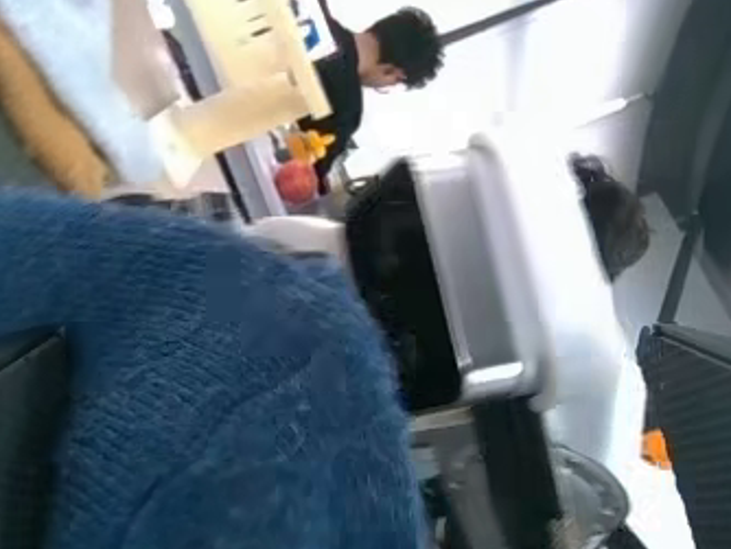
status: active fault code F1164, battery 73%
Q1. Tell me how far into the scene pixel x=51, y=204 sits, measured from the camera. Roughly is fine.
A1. 94 mm

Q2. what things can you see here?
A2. blue fabric, a grey and white container, a dark-haired person, a round red object, a yellow object, a beige box-like thing

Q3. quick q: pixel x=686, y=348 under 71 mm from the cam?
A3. no

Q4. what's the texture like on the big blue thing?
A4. it looks soft and fuzzy, with a fine knitted or ribbed texture.

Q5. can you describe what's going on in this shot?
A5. it's a tilted, slightly blurry view of a bright indoor space. a fuzzy blue fabric fills the lower left, with a pale bin-like container beside it. someone with dark hair is near the top, looking down, by a table with some stuff on it.

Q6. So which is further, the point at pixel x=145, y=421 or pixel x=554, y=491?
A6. pixel x=554, y=491

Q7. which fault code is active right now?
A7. F1164

